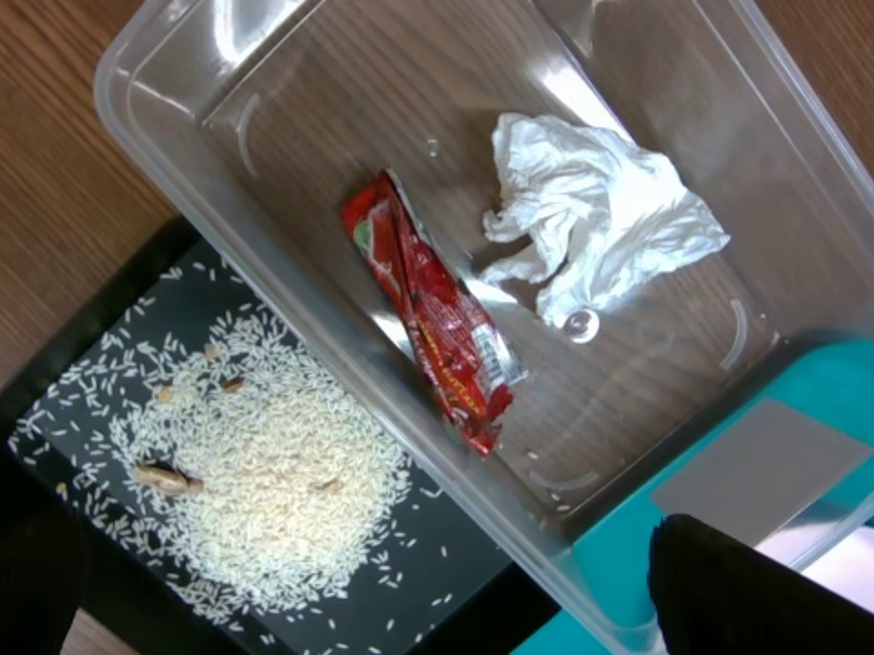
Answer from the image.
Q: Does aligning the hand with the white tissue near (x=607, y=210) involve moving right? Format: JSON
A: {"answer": true}
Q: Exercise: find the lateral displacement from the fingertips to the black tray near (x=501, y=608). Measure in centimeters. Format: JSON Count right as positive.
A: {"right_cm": 7.3}
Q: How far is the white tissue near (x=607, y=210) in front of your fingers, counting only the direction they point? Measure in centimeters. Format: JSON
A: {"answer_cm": 17.3}
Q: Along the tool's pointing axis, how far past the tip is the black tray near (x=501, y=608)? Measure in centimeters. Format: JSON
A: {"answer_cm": 15.9}
